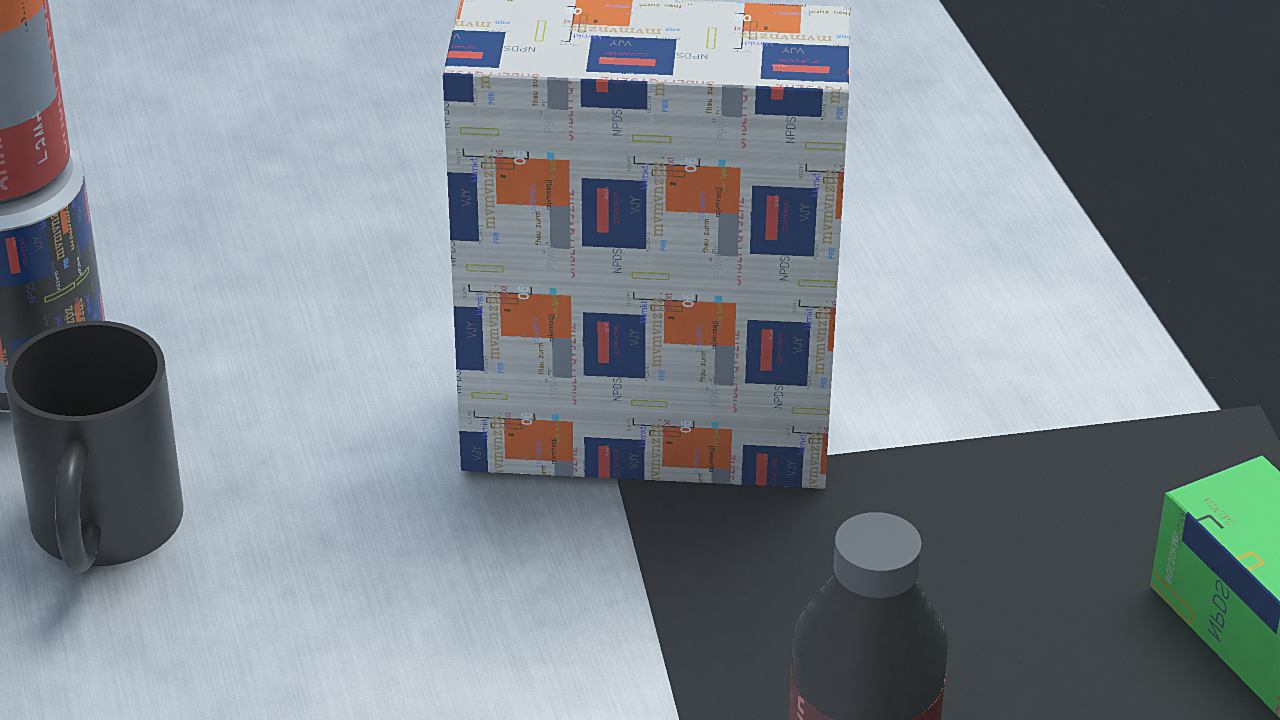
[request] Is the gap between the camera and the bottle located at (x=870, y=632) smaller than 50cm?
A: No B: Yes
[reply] A
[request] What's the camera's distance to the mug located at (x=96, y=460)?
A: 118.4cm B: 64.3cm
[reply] A
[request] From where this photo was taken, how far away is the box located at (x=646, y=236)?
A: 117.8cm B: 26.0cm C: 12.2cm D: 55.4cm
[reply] A
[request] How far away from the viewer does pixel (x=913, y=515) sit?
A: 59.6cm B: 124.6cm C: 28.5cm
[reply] B
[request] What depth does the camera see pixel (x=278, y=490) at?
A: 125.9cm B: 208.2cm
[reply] A
